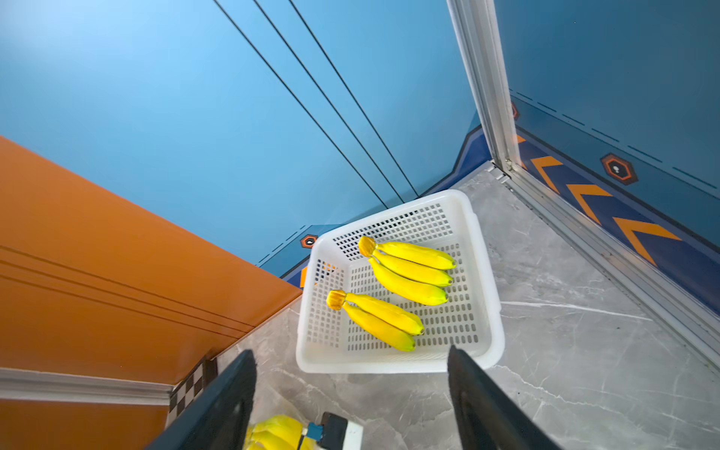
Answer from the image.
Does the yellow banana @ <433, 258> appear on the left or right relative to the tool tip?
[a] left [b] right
b
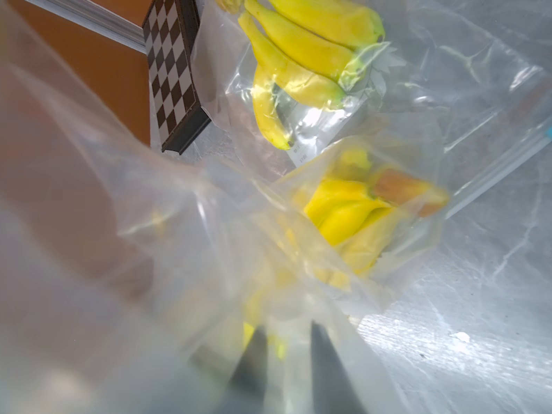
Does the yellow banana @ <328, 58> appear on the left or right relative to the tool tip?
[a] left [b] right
b
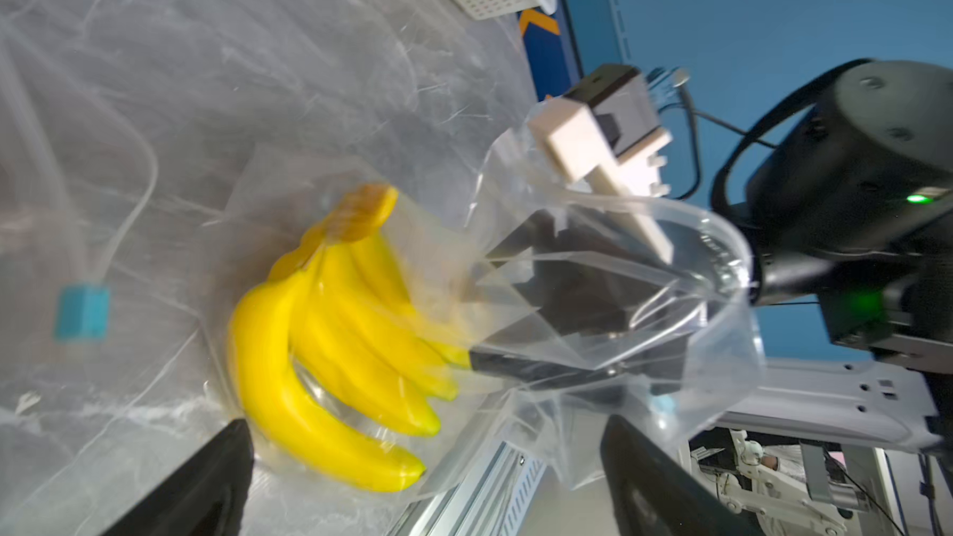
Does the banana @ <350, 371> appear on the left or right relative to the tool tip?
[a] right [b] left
b
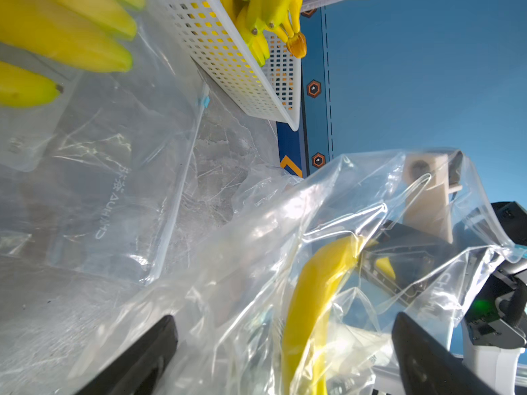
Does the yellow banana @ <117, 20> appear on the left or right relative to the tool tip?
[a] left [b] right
a
